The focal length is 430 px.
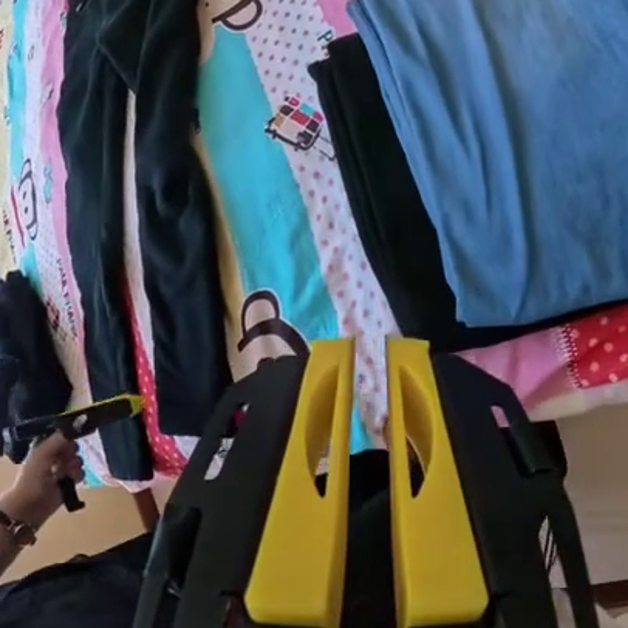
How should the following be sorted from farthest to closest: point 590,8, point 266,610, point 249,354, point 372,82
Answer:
point 249,354 > point 372,82 > point 590,8 > point 266,610

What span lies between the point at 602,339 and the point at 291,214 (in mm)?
294

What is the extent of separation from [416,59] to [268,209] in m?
0.21

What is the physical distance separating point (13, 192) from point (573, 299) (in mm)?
1029

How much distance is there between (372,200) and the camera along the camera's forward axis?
32.9cm

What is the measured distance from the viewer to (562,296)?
0.25 metres

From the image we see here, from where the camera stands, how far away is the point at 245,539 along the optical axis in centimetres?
6.8

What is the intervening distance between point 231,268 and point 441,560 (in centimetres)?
42.5

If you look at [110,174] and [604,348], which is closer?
[604,348]

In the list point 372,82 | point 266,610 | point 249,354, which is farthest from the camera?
point 249,354

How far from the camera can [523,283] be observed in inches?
10.09

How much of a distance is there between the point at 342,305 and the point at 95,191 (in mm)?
444

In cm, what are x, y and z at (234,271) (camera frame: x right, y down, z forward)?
(-8.5, -4.5, 45.9)

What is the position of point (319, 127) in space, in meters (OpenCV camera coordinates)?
(0.002, -0.179, 0.401)

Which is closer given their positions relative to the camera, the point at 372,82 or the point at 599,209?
the point at 599,209

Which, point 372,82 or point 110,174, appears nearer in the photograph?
point 372,82

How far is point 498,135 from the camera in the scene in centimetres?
24.8

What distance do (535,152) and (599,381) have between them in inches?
6.88

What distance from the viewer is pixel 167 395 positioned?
51.3 centimetres

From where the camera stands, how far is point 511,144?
0.800 feet

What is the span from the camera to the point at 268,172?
0.43 metres

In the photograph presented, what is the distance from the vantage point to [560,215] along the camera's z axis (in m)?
0.24

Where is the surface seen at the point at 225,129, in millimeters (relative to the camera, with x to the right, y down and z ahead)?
(-101, -204, 459)
